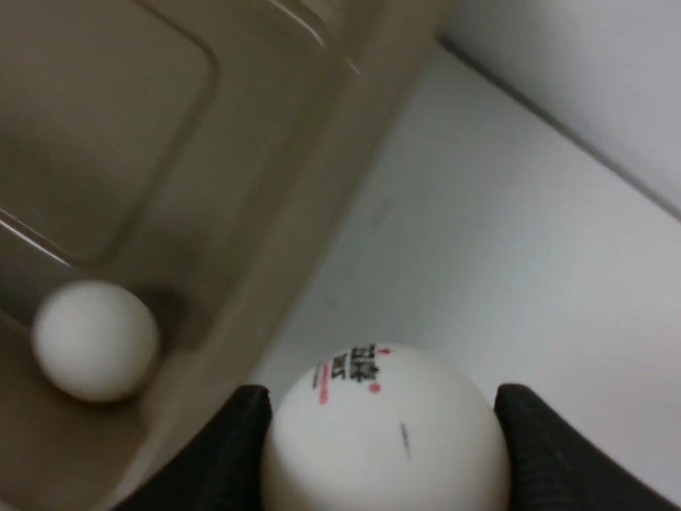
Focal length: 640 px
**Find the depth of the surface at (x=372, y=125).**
17.0 centimeters

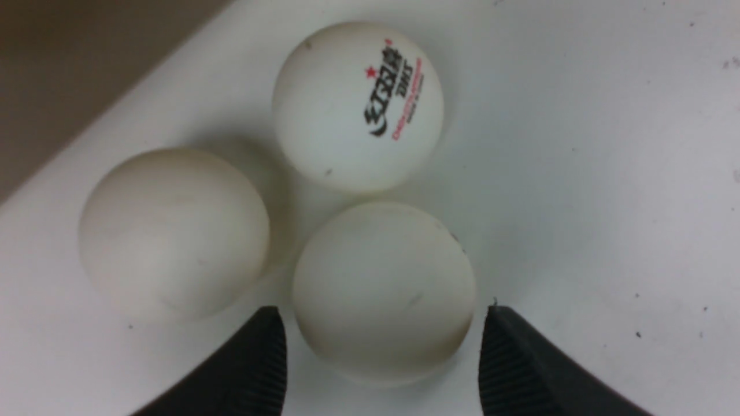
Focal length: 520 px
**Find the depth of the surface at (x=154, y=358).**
13.6 centimeters

